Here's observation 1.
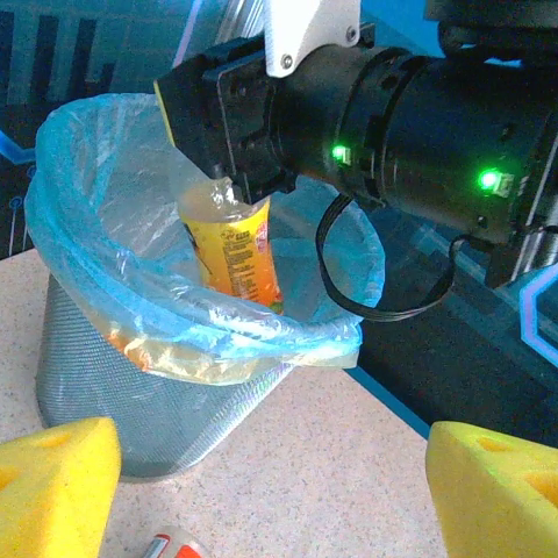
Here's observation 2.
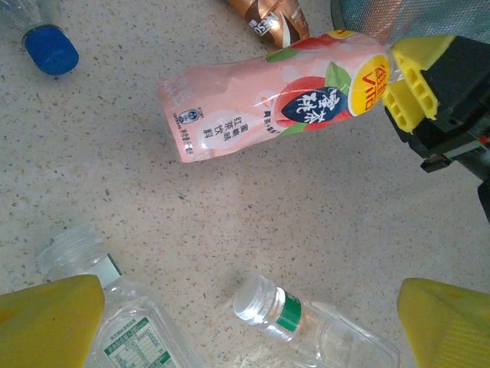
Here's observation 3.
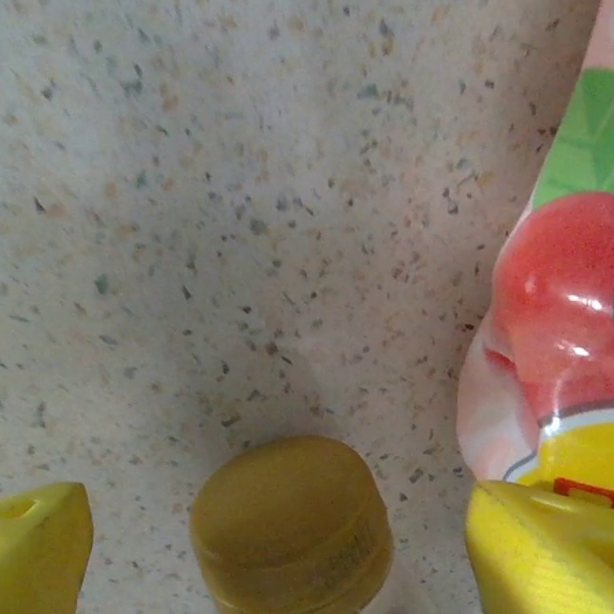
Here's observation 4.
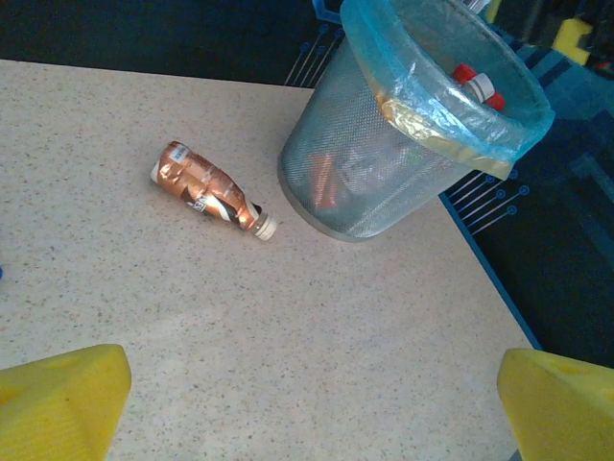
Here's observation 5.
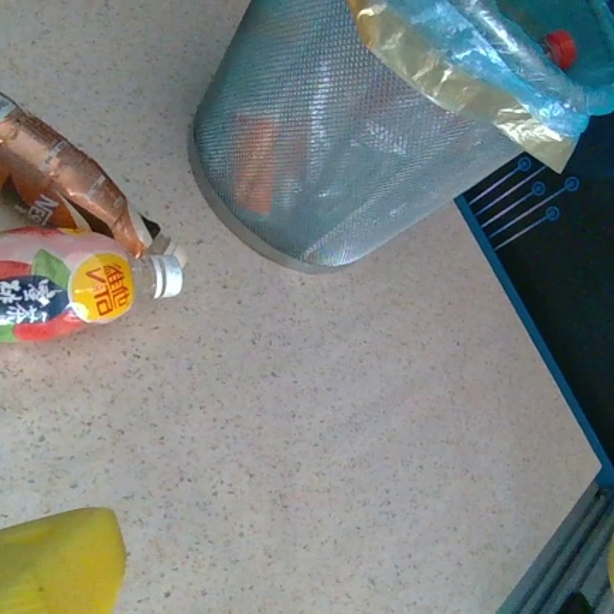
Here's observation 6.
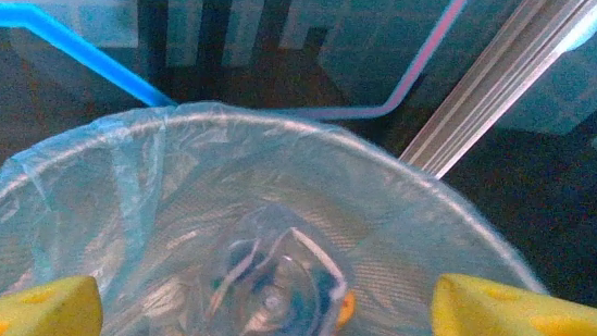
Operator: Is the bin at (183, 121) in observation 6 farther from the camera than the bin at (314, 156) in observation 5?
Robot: no
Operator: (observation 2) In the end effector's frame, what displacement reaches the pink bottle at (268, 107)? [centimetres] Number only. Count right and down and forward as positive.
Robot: (+1.2, -2.6, +13.8)
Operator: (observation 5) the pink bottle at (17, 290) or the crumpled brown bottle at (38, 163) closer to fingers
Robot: pink bottle
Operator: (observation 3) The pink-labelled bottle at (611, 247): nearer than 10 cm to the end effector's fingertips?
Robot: yes
